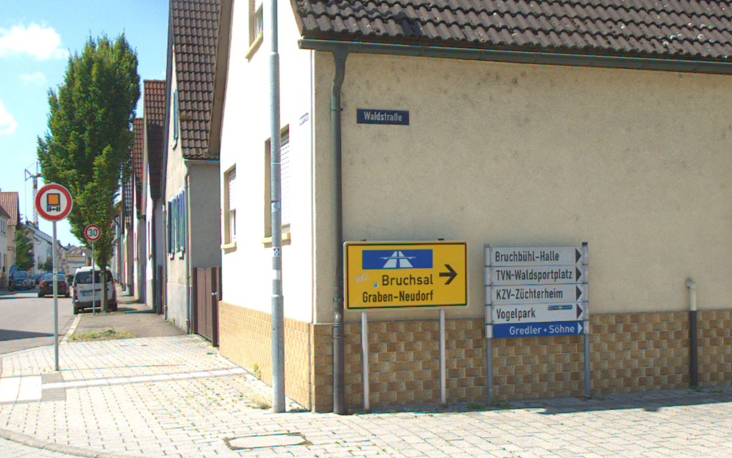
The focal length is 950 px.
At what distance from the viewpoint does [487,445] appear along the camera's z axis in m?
8.19

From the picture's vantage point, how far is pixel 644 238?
37.0 ft

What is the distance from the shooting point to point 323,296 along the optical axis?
10213mm

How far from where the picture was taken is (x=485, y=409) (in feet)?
33.3

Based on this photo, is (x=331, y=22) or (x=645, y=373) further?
(x=645, y=373)

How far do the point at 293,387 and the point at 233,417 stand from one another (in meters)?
1.64

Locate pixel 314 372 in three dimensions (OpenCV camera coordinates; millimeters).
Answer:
(-550, 1461, 10094)

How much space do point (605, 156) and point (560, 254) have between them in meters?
1.29

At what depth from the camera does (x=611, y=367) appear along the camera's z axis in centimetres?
1105

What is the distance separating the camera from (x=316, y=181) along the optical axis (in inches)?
402

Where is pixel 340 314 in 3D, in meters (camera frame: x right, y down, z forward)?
(-0.27, 0.87, 10.04)

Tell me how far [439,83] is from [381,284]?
7.41ft

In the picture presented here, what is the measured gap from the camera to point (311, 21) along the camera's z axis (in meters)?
10.0

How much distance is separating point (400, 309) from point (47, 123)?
2960cm

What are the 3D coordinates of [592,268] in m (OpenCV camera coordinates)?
(2.67, 0.44, 11.08)

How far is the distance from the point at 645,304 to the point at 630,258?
21.9 inches

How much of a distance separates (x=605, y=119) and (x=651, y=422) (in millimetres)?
3639

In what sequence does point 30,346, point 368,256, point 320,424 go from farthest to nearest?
point 30,346
point 368,256
point 320,424

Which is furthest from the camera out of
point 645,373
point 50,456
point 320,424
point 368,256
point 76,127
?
point 76,127

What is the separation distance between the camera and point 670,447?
27.0 ft

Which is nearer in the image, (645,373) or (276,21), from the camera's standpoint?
(276,21)

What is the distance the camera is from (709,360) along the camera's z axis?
11.4 metres
